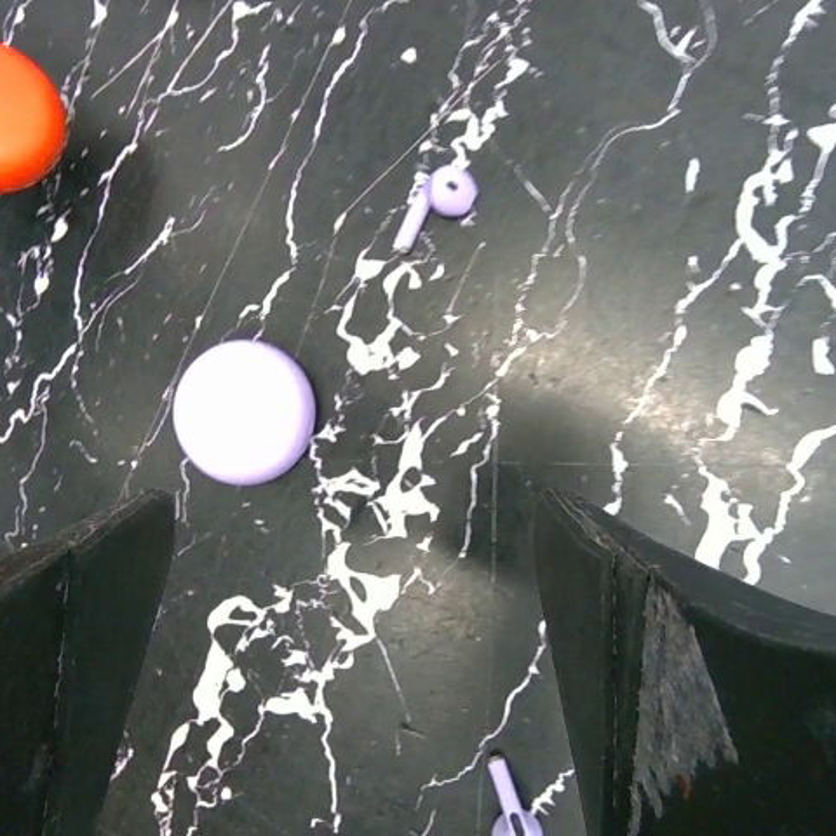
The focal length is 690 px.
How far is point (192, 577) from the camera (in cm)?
25.4
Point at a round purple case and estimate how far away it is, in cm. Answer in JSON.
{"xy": [244, 411], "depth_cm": 22.6}
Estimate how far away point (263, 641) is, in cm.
24.9
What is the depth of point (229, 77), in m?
0.248
